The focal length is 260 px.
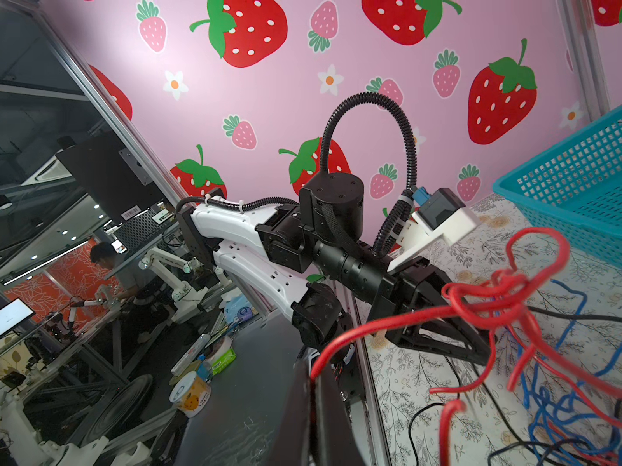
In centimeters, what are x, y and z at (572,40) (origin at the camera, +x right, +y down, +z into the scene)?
(60.1, -41.4, 58.2)

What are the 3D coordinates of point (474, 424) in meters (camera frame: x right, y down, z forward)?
(0.199, 0.217, 0.319)

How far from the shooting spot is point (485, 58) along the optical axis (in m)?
0.608

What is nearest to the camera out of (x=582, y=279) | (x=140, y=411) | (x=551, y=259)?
(x=582, y=279)

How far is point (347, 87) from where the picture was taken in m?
0.637

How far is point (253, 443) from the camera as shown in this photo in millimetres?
482

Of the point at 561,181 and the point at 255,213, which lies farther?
the point at 561,181

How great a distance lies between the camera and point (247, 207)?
40.5 centimetres

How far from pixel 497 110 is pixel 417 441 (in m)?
0.706

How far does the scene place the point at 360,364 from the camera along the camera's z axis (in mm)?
484

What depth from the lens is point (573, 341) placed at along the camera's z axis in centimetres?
32.4

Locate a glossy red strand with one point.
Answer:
(389,323)

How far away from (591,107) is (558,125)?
7.1 centimetres

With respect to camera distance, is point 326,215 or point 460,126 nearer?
point 326,215

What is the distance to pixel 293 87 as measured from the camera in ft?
2.103

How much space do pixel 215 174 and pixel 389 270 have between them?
0.604 meters

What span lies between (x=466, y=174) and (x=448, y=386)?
537mm

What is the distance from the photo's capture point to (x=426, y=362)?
41.4cm
